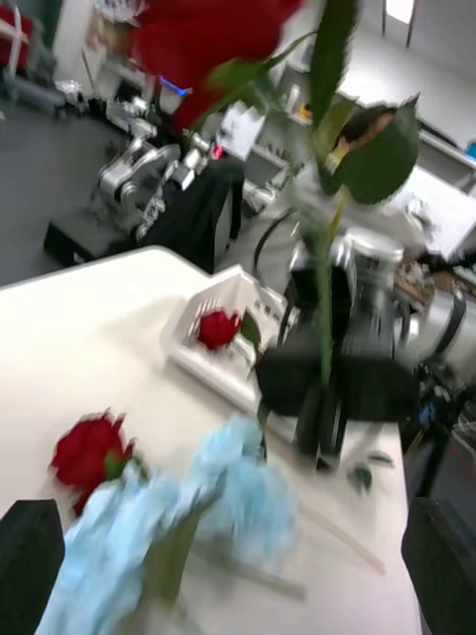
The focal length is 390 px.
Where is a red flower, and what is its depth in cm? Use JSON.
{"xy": [217, 329], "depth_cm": 69.6}
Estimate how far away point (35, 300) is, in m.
0.61
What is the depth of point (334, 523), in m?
0.53
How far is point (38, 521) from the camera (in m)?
0.09
